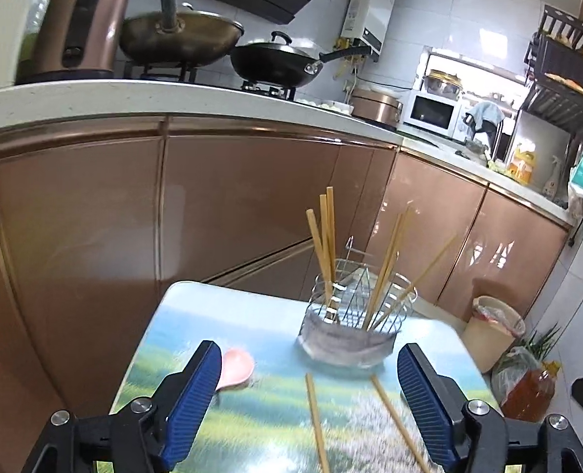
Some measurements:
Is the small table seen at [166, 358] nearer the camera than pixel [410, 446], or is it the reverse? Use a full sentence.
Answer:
In the comparison between the small table seen at [166, 358] and pixel [410, 446], the closer to the camera is pixel [410, 446].
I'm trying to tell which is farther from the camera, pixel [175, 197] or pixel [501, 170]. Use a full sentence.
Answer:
Between pixel [175, 197] and pixel [501, 170], the more distant from the lens is pixel [501, 170].
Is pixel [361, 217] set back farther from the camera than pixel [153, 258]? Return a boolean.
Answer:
True
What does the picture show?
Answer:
A two-fingered gripper faces a table with a wire holder of chopsticks, a pink spoon and loose chopsticks, in a kitchen with brown cabinets and pans on the counter.
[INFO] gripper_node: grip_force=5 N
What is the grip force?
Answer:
The logged grip force is 5 N.
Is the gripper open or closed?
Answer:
It is open.
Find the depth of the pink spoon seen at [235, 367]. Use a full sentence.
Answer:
The camera depth at the pink spoon seen at [235, 367] is 14.2 inches.
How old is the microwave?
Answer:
Can't tell from the photo.
